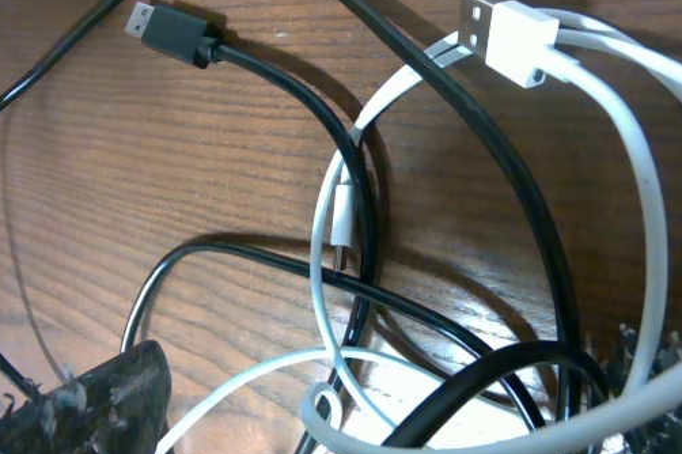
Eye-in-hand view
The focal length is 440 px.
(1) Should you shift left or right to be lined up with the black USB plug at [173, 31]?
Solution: In this image, the black USB plug at [173, 31] sits on the gripper's left.
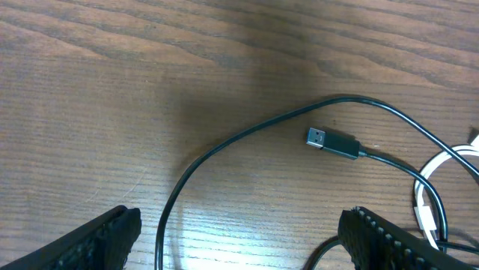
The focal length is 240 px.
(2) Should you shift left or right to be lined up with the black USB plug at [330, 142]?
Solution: In this image, the black USB plug at [330, 142] sits on the gripper's right.
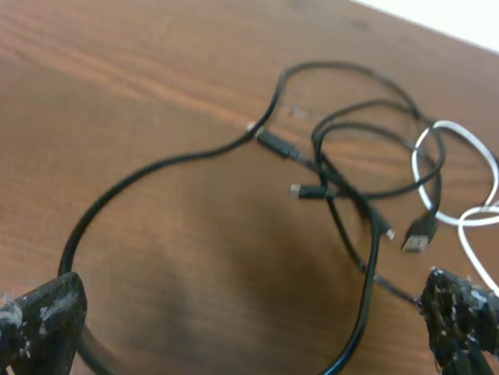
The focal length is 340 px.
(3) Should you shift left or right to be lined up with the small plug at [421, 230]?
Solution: In this image, the small plug at [421, 230] sits on the gripper's right.
